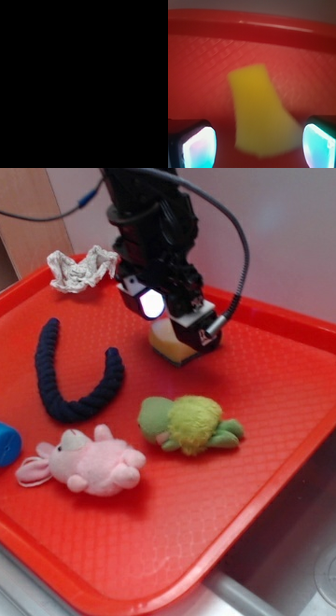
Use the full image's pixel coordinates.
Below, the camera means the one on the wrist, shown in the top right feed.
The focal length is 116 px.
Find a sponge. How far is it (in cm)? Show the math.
Location: (258, 112)
Opposite edges: (260, 64), (270, 156)
Size in the image = √((270 - 260)² + (156 - 64)²) = 93 px
Real size ≈ 9.4 cm
Distance from the camera = focal length · real size / size in the image = 116 · 9.4 / 93 = 11.7 cm
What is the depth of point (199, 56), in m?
0.13
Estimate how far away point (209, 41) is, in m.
0.13
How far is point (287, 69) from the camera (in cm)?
12.3
